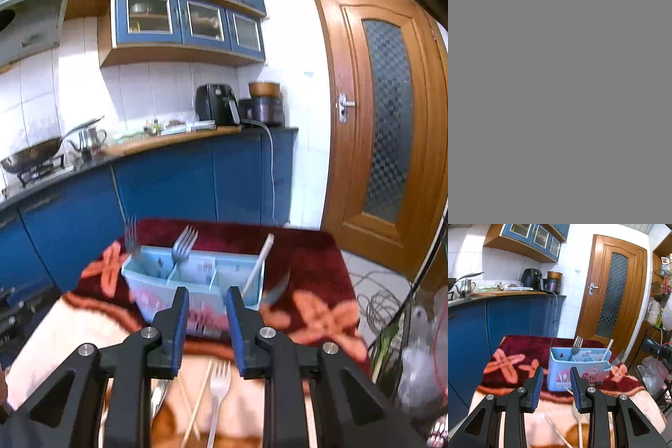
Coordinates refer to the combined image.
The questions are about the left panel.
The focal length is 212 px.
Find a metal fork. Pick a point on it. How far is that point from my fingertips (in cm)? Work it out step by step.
Where the fingertips would meet: at (207, 297), depth ≈ 12.9 cm
Metal fork: at (182, 243), depth ≈ 30.2 cm
Ahead = object depth − fingertip depth = 30.2 − 12.9 = 17.3 cm
Right of the fingertips ≈ -3.4 cm
Down from the fingertips ≈ -3.1 cm
Straight-line distance = √(ahead² + right² + down²) = √(17.3² + (-3.4)² + (-3.1)²) = 17.9 cm
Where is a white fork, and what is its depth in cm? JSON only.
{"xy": [217, 393], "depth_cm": 21.6}
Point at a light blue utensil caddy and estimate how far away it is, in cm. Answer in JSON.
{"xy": [197, 276], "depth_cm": 31.3}
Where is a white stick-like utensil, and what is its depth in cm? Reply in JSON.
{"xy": [257, 265], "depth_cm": 26.8}
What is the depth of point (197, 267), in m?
0.306
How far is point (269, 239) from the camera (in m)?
0.258
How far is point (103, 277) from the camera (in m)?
0.423
